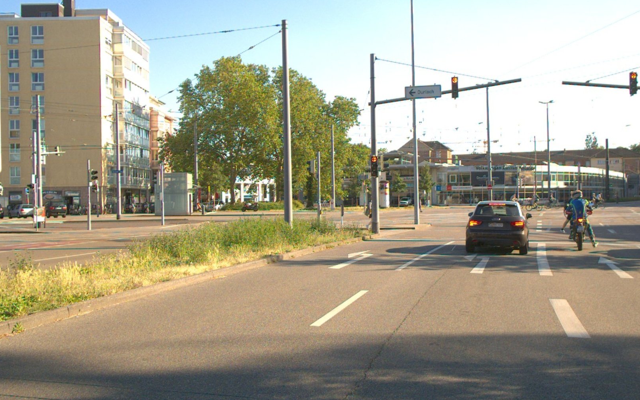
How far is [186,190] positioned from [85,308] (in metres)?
59.3

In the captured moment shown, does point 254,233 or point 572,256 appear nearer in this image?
point 572,256

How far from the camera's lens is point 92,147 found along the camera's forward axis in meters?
77.9

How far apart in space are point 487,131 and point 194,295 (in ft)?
220

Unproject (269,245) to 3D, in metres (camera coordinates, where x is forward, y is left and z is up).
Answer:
(18.82, 1.49, -1.26)

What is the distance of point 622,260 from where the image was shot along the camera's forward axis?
15680 millimetres

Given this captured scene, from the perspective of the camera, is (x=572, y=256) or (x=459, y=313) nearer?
(x=459, y=313)

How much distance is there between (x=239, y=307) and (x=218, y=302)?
506 mm

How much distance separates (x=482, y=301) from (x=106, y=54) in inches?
3088

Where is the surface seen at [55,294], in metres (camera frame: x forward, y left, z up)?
(9.29, 3.82, -1.30)

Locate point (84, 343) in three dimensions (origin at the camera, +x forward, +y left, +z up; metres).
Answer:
(6.67, 2.44, -1.42)

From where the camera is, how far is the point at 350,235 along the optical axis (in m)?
22.0

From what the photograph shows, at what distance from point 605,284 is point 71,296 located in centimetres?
884

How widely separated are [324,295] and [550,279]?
185 inches

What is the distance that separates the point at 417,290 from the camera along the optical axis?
1049 cm

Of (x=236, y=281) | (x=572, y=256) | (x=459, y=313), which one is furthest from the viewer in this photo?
(x=572, y=256)

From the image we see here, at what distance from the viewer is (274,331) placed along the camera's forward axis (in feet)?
23.9

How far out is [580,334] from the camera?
23.7 ft

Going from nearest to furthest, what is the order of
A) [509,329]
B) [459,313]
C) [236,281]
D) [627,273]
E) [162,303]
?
1. [509,329]
2. [459,313]
3. [162,303]
4. [236,281]
5. [627,273]

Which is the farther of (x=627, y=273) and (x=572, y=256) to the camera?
(x=572, y=256)

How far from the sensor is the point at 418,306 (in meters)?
8.89

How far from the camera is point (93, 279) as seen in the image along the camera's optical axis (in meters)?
11.3

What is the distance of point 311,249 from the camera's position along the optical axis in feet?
56.6
